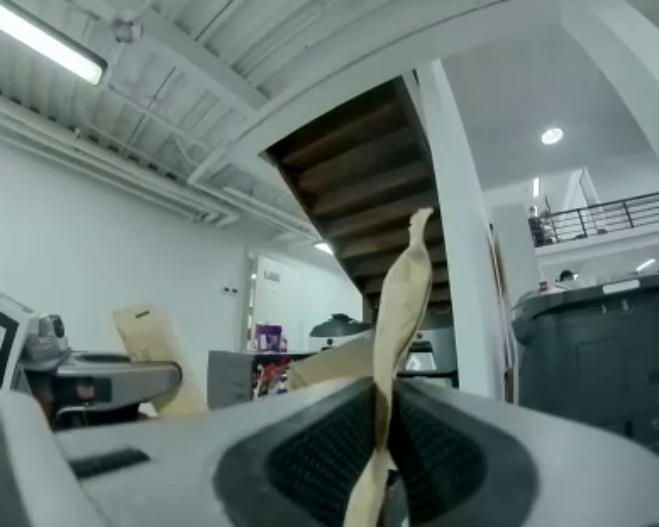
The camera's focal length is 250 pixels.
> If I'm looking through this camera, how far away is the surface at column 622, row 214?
~3.274 m
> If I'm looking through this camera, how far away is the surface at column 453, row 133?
~1.025 m
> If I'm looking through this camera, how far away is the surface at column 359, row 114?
~1.637 m
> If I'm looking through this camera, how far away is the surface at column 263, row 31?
~1.240 m
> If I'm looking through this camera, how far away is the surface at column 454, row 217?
~0.843 m
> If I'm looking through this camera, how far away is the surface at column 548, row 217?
~4.385 m
